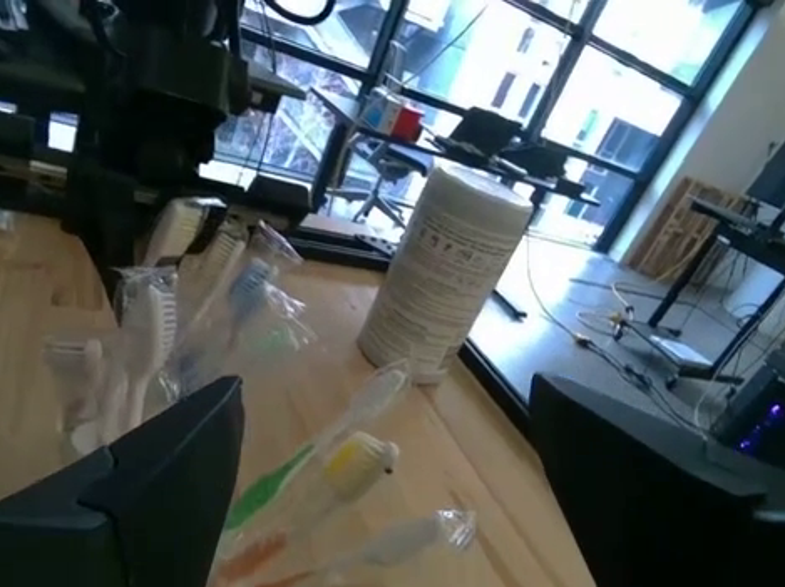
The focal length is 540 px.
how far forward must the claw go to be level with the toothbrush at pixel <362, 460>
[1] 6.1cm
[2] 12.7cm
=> [1]
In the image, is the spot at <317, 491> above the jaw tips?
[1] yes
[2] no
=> [2]
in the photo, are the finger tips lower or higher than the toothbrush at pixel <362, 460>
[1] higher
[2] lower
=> [1]
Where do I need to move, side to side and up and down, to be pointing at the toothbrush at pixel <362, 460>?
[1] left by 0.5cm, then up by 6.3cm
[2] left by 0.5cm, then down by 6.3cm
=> [2]
